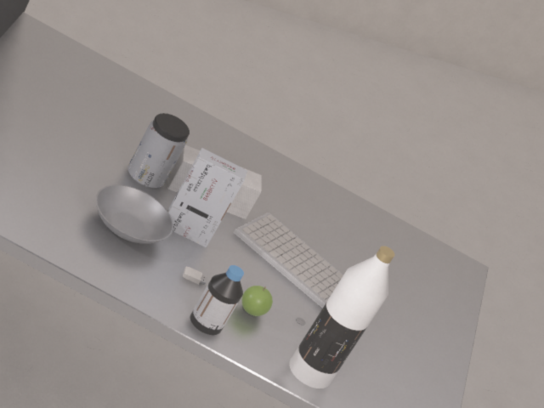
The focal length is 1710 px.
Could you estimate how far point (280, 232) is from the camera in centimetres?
352.9

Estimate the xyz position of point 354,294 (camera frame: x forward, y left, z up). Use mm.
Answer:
(3082, -149, -163)

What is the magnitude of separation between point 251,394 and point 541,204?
5.904 feet

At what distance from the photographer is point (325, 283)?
3459 mm

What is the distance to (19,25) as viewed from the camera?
3.73 meters

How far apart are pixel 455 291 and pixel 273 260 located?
1.547ft

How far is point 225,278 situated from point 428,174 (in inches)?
93.26

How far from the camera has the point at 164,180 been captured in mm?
3472

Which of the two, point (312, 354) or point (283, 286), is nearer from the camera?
point (312, 354)

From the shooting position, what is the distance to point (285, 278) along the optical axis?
3.44 meters

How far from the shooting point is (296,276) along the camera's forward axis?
3.44 meters

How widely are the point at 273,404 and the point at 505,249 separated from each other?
137.0 cm

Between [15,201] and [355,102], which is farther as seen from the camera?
[355,102]

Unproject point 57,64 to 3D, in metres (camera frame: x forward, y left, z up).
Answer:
(3.677, 0.461, 0.300)

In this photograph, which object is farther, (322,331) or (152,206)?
(152,206)

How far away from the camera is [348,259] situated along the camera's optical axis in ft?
11.81

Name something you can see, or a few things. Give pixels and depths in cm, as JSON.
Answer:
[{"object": "jar", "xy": [158, 150], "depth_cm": 341.2}, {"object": "bottle", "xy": [218, 301], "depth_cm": 313.6}]

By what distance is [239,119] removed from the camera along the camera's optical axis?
16.883 feet
